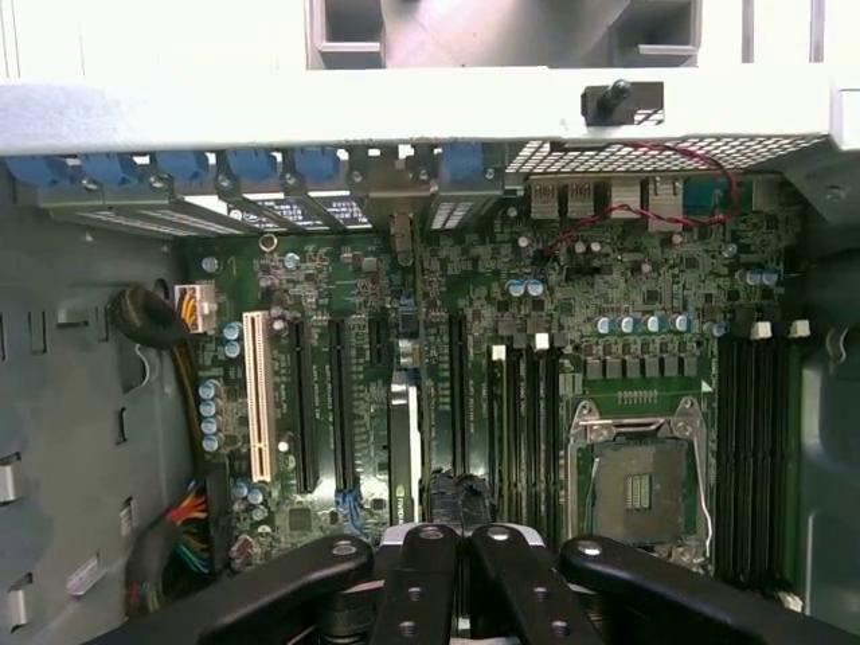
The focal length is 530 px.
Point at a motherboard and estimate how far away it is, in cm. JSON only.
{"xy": [378, 363], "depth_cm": 27.1}
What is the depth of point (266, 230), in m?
0.255
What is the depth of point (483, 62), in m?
0.279
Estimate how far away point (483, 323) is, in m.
0.277
